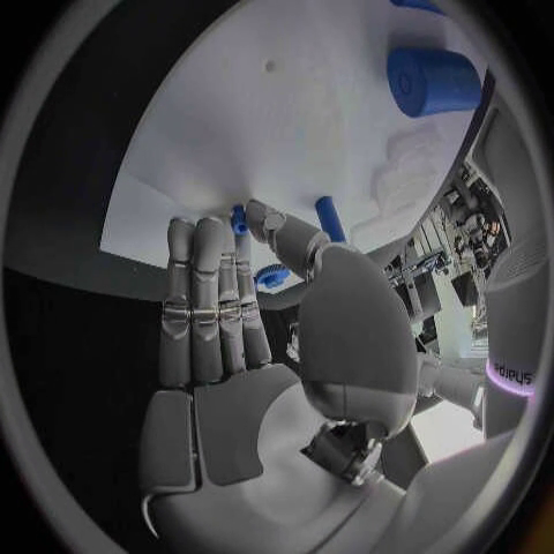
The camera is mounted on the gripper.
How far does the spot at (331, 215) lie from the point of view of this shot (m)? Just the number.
0.114
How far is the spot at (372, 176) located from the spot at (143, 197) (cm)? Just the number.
18.8
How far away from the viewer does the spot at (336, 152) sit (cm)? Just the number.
9.2
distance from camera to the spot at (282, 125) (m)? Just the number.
0.071
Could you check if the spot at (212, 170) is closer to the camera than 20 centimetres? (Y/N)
Y
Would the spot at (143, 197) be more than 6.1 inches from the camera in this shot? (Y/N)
N
